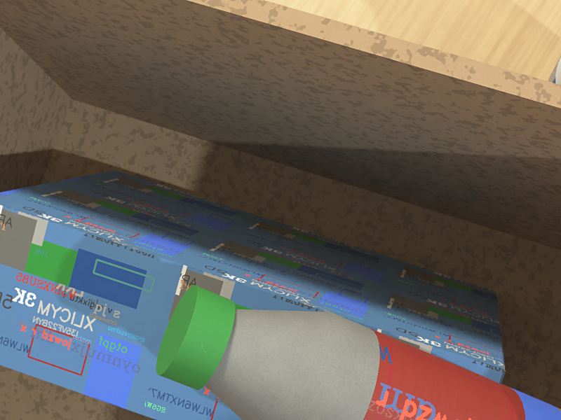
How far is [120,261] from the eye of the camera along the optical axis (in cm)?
38.0

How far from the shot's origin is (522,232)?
514mm

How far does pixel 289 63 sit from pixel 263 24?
34 millimetres

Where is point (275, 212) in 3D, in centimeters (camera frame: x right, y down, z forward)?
(-0.3, 0.1, 54.1)

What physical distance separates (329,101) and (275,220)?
0.152m

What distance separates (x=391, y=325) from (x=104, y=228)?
112 mm

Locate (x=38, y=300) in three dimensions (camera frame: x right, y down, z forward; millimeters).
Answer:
(-88, 33, 388)

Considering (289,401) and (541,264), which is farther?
(541,264)

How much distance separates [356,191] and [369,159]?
71mm

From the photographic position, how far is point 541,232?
1.640 ft

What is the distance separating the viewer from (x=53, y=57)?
478 millimetres

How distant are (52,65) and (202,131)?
3.16 inches

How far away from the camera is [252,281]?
382 mm

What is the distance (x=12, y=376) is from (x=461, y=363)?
265mm

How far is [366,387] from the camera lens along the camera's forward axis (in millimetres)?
326

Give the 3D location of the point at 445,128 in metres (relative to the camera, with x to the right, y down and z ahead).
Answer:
(0.059, -0.029, 0.380)

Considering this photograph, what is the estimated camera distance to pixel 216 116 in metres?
0.486

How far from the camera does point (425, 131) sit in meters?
0.393

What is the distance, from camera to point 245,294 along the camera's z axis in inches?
14.70

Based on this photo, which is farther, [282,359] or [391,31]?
[391,31]
